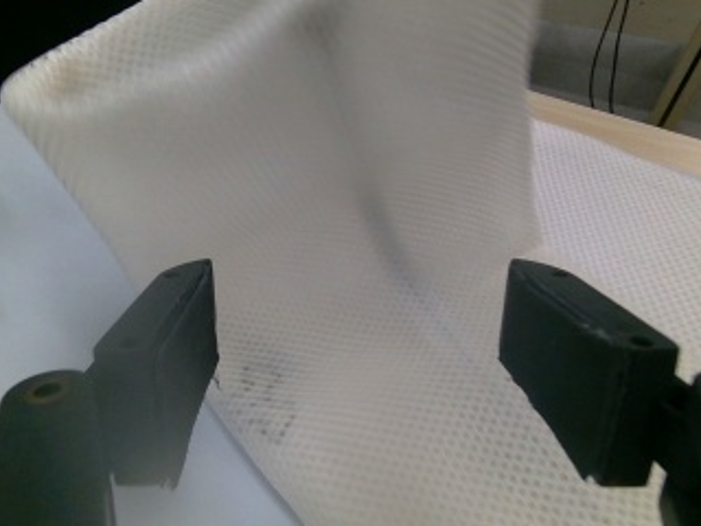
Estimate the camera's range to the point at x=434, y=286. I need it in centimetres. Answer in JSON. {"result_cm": 25.1}
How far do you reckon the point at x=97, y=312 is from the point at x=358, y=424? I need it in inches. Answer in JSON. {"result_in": 6.7}
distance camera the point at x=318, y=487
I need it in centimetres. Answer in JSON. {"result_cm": 19.6}
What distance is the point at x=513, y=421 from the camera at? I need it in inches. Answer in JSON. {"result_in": 8.2}
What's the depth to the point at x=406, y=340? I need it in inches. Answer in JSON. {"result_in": 9.2}
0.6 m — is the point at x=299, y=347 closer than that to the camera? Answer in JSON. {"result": true}
